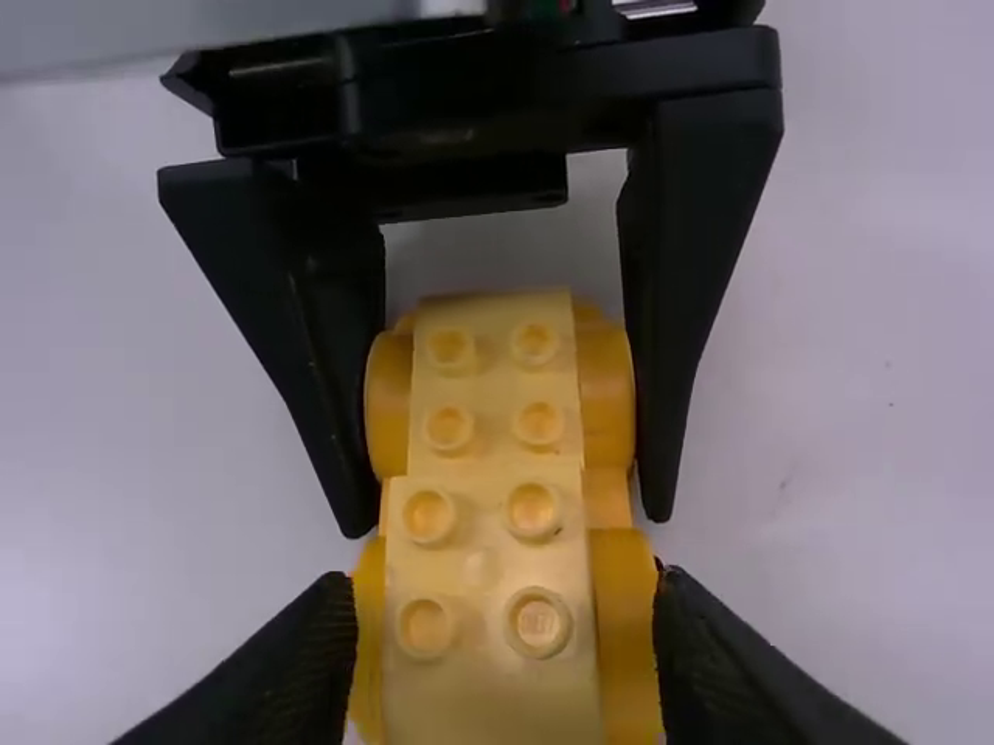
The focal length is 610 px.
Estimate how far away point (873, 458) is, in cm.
14.2
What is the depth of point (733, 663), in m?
0.074
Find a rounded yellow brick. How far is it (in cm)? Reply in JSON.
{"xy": [539, 620], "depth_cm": 9.3}
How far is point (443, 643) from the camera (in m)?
0.092
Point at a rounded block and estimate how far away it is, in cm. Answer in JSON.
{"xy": [533, 511], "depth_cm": 9.9}
